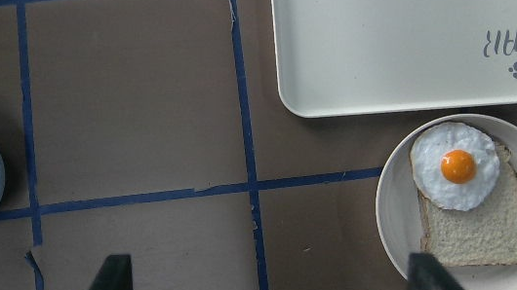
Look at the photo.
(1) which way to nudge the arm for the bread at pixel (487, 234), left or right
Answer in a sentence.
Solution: Aligning the TCP with the bread at pixel (487, 234) requires a shift to the right.
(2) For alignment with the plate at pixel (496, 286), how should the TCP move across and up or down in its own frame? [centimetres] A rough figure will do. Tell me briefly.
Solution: You'd move 26 centimetres to the right and 17 centimetres down.
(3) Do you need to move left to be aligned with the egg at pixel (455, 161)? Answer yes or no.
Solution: no
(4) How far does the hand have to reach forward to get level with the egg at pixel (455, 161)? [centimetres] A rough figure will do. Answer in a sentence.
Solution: Projected onto the approach axis, the distance from the fingertips to the egg at pixel (455, 161) comes to 30 centimetres.
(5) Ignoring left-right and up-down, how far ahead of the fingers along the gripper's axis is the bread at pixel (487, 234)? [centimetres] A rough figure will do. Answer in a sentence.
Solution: The bread at pixel (487, 234) lies ahead of the gripper tips, along the gripper axis, by 30 centimetres.
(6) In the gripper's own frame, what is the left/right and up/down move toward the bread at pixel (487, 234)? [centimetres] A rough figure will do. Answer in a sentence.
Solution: The gripper should go 25 centimetres to the right and 11 centimetres down.
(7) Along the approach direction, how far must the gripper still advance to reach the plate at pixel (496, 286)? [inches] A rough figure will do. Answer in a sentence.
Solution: For the fingertips to be even with the plate at pixel (496, 286), the arm must advance 12 inches.
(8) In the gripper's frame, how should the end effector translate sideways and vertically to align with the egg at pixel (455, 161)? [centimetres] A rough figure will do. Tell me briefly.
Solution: Move 22 centimetres to the right and 3 centimetres down.
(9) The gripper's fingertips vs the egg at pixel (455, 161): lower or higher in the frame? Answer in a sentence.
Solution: The gripper's fingertips are lower in the frame.
